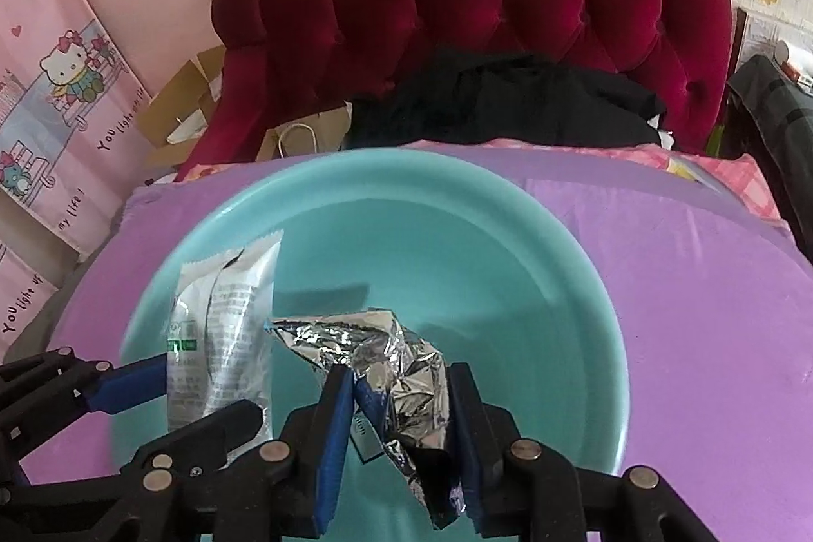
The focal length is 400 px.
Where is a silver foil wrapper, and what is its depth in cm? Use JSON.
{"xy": [401, 394], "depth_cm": 11.0}
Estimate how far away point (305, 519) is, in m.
0.07
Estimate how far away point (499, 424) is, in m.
0.09
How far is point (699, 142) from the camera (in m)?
0.73
